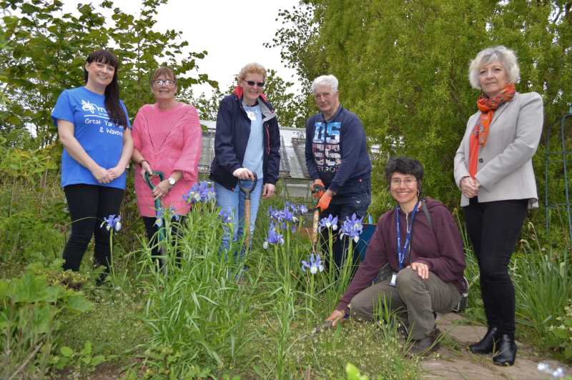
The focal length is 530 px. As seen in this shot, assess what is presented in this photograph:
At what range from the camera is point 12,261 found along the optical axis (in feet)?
14.5

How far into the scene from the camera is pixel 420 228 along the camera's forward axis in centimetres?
344

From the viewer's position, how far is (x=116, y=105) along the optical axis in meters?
3.95

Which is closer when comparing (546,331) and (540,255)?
(546,331)

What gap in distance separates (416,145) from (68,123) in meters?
3.28

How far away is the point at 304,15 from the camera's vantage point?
21609mm

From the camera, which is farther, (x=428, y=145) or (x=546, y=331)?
(x=428, y=145)

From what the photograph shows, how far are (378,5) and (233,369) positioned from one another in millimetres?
5245

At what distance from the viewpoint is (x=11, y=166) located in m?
3.35

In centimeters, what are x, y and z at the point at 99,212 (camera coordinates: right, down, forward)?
(-134, 16, 379)

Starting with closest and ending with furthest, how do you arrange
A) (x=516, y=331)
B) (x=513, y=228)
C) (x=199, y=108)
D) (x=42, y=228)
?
(x=513, y=228) → (x=516, y=331) → (x=42, y=228) → (x=199, y=108)

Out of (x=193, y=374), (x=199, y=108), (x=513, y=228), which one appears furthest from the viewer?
(x=199, y=108)

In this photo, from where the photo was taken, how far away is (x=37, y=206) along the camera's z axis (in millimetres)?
6047

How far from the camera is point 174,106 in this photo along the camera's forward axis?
13.8 ft

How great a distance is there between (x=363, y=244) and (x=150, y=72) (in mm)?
2658

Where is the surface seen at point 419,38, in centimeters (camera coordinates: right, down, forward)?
(142, -162, 563)

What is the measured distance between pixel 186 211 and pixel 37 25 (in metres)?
2.18

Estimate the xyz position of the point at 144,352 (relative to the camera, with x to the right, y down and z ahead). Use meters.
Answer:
(-0.71, 0.81, 2.63)

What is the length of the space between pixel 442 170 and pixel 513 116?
2.21 meters

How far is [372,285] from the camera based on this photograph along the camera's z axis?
143 inches

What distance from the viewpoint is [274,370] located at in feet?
8.56

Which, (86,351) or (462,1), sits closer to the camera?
(86,351)

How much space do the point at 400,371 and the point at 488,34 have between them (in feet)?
11.9
